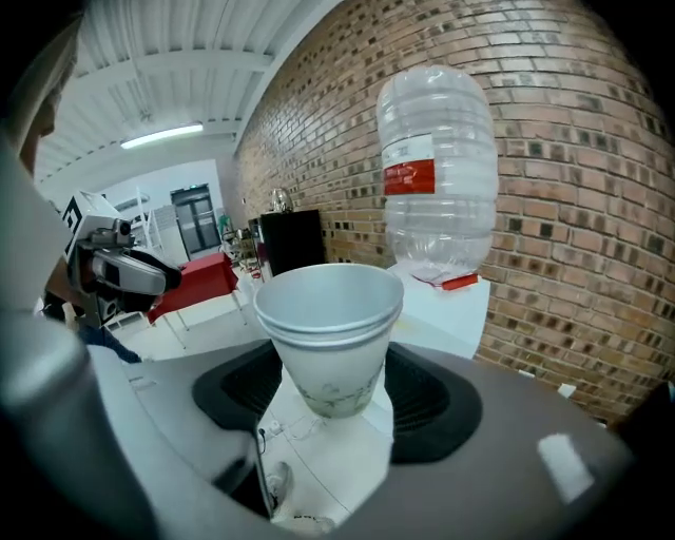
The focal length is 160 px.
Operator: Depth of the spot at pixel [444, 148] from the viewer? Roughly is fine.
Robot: 19 cm
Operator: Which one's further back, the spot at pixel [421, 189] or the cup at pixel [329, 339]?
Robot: the spot at pixel [421, 189]
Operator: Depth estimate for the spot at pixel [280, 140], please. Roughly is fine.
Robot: 118 cm
